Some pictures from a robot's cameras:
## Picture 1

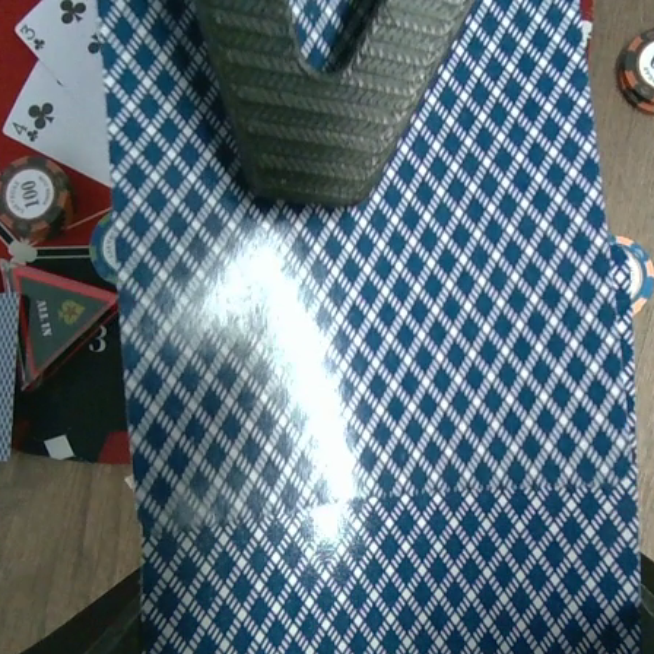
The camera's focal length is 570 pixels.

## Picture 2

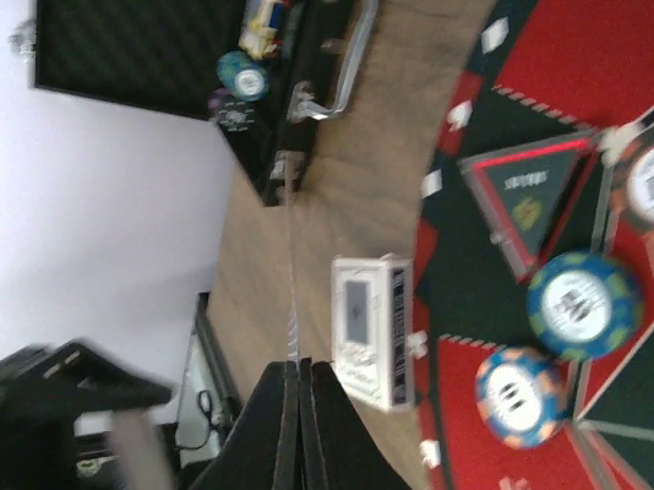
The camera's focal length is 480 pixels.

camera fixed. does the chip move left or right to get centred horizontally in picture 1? right
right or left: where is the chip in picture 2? right
